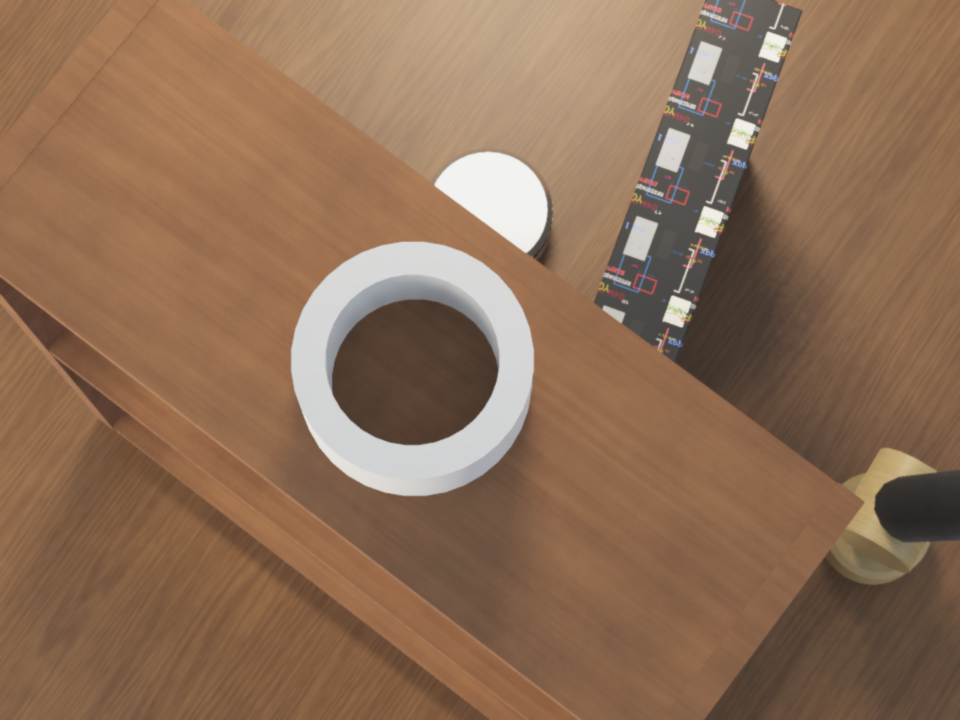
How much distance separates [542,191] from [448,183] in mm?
62

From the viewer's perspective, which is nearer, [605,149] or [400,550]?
[400,550]

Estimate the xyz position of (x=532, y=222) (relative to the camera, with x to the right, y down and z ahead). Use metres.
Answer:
(0.034, -0.090, 1.619)

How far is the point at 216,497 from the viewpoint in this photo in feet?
5.262

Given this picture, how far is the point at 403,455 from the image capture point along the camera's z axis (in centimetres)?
107.0

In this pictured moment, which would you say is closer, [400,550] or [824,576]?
[400,550]

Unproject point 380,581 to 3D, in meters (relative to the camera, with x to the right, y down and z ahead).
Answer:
(-0.054, 0.120, 1.350)

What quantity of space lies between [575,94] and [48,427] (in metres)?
0.415

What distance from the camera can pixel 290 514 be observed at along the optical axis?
1.357 metres

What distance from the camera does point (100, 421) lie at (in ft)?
5.344

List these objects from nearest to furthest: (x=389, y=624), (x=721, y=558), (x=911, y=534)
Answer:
(x=721, y=558)
(x=911, y=534)
(x=389, y=624)

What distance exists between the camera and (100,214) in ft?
3.744

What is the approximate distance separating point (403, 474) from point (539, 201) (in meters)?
0.580

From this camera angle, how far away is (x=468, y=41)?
1681 mm

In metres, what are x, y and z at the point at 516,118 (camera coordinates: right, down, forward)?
(0.025, -0.162, 1.670)

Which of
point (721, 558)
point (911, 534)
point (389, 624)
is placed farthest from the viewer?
point (389, 624)

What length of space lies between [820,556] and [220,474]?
0.389 metres

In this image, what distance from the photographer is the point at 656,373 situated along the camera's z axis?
1.126 m

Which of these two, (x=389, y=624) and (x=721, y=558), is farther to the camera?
(x=389, y=624)

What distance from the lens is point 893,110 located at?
1.671 metres

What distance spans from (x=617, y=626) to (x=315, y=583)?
0.519m

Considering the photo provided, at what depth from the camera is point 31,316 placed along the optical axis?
130.9 cm

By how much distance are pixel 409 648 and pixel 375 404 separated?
0.489m
